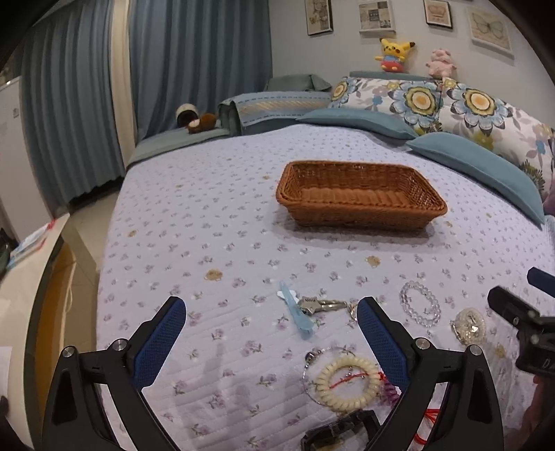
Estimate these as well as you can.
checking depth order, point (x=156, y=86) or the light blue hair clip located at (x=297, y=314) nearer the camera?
light blue hair clip located at (x=297, y=314)
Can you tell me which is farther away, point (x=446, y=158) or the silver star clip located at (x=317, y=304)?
point (x=446, y=158)
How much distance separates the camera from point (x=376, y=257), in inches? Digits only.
10.9
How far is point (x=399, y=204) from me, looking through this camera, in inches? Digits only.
14.6
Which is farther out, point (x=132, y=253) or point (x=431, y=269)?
point (x=132, y=253)
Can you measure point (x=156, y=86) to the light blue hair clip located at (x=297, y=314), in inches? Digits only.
91.2
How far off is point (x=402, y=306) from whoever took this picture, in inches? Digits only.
8.2
